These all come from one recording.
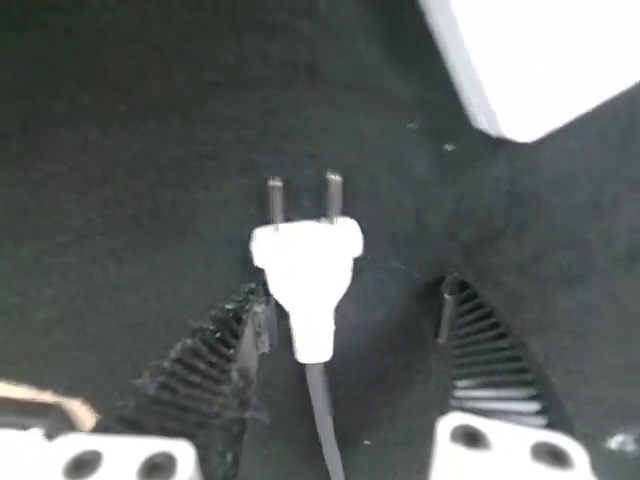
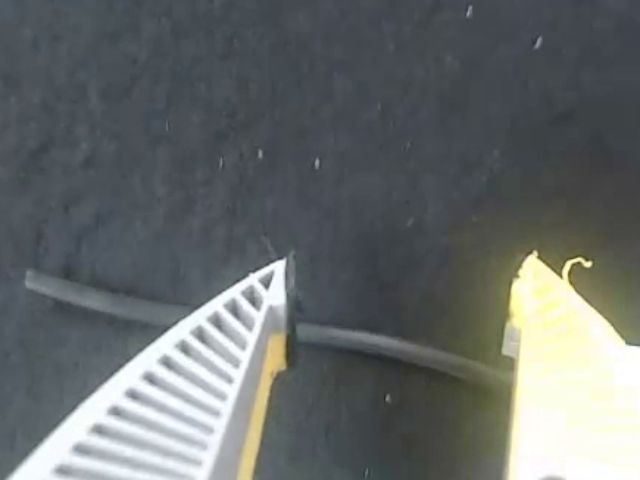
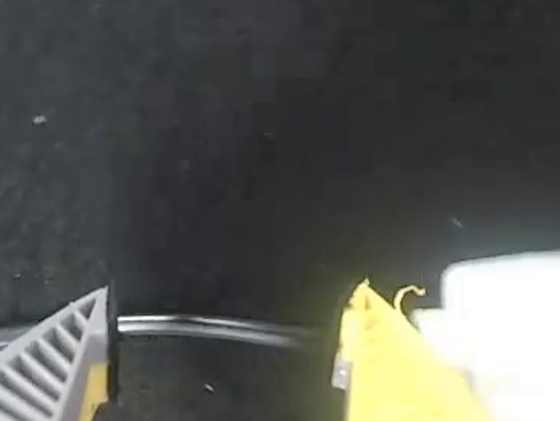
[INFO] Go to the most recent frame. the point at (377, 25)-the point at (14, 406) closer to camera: The point at (14, 406)
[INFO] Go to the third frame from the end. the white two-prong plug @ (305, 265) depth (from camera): 0.11 meters
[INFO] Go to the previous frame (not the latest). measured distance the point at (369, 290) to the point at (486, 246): 0.03 meters
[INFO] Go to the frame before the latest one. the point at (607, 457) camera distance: 0.08 meters
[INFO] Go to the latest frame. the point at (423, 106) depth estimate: 0.14 meters
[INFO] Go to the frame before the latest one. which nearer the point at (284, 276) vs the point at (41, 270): The point at (284, 276)
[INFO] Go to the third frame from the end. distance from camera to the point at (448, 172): 0.11 meters
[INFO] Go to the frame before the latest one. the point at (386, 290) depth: 0.18 meters
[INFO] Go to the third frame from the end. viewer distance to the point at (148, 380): 0.09 meters
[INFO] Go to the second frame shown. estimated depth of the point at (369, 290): 0.18 meters
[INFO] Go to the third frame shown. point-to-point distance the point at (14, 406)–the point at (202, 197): 0.06 meters
